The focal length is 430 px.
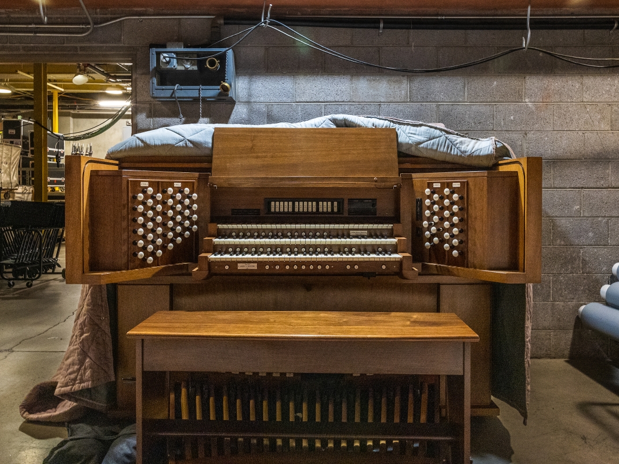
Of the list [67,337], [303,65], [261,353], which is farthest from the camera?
[67,337]

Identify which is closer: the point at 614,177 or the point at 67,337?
the point at 614,177

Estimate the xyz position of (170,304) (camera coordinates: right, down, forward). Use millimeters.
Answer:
(-769, 400, 2358)

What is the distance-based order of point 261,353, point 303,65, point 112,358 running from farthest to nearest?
point 303,65 → point 112,358 → point 261,353

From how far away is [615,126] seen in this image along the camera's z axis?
132 inches

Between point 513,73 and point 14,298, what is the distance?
20.1ft

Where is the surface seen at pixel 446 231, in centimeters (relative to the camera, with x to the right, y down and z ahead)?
(72, 0, 226)

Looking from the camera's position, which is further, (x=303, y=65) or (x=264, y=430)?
(x=303, y=65)

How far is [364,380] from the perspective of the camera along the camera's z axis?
7.39 feet

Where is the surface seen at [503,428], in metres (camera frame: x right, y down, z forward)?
(1.08, 1.09, 2.39)

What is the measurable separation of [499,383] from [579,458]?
1.52 ft

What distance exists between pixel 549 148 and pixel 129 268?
3133 mm

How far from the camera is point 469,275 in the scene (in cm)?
214

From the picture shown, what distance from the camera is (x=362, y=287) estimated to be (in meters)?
2.35

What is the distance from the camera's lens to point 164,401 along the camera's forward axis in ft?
7.08

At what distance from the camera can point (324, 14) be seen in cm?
329

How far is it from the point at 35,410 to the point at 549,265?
367 centimetres

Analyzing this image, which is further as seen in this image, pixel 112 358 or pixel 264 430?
pixel 112 358

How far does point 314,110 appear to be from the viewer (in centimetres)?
336

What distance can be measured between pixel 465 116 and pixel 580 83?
920 millimetres

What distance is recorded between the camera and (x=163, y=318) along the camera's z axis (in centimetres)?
202

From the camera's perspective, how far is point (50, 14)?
3.31 meters

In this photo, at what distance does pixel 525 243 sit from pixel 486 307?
1.54 ft
